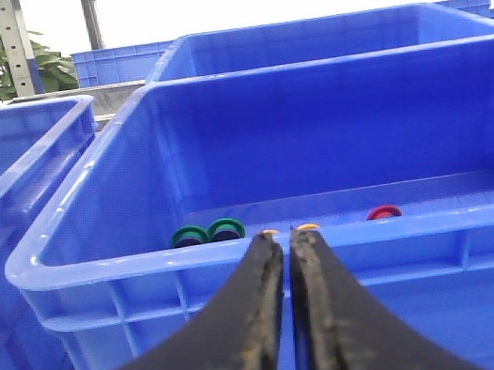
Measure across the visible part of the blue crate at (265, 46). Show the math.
Actual size ≈ 43.0 cm
Opposite edges: (160, 60), (478, 16)
Size in the image = sqrt((478 - 160)^2 + (60 - 16)^2) = 321 px
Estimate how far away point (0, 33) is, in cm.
124.7
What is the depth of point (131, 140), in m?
0.402
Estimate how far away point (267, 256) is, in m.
0.102
